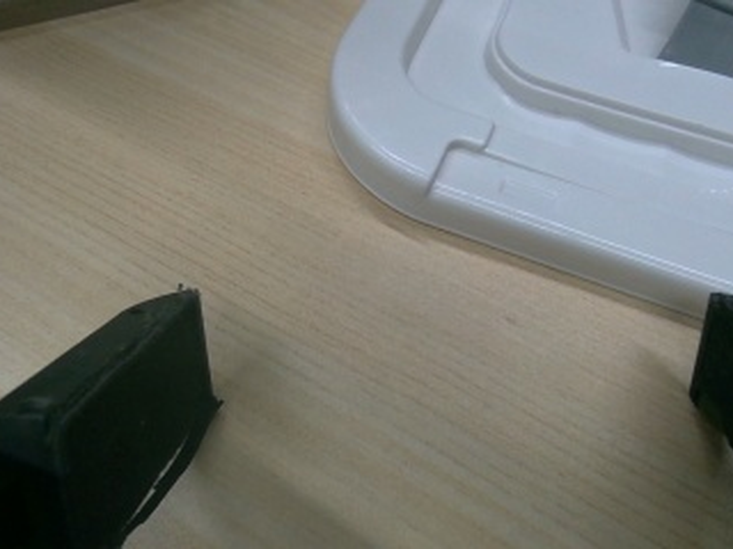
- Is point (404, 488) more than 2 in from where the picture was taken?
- Yes.
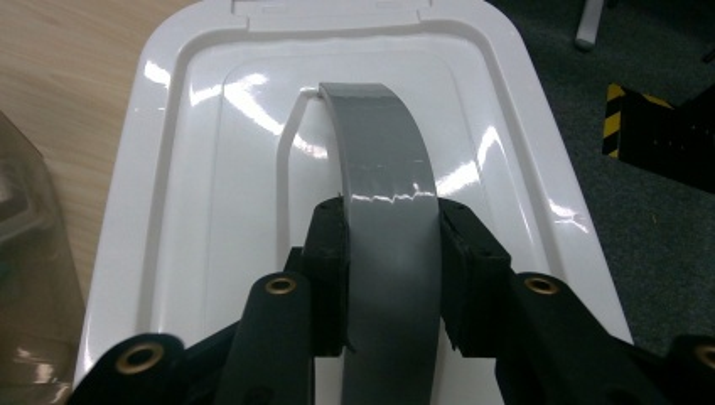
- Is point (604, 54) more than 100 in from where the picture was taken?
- No.
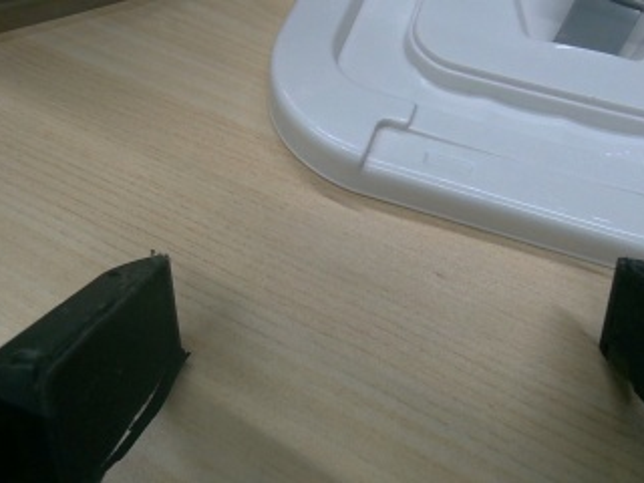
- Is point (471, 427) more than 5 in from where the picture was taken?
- No.
